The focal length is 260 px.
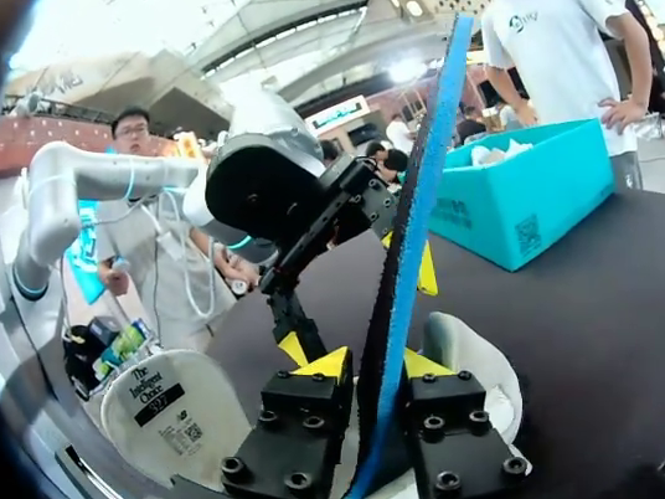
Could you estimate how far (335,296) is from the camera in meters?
0.507

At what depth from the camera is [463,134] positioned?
3297mm

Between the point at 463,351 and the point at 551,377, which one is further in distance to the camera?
the point at 551,377

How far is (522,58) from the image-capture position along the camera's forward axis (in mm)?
459

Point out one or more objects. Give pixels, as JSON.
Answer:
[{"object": "insole", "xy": [413, 196]}]

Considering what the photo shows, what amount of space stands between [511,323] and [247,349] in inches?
18.46

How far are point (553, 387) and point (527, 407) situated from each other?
26 millimetres

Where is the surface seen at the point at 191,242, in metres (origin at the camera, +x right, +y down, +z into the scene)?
(-0.564, -0.028, 0.933)

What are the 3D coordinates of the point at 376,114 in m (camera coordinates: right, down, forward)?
(1.011, -3.433, 5.958)

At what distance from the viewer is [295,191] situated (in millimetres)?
185

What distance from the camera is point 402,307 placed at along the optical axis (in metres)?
0.073

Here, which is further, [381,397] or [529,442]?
[529,442]

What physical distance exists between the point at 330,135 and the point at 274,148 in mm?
6851

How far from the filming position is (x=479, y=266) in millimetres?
332

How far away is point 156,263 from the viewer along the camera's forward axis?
82.4cm

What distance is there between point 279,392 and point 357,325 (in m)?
0.313

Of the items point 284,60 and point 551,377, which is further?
point 284,60

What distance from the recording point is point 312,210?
196mm
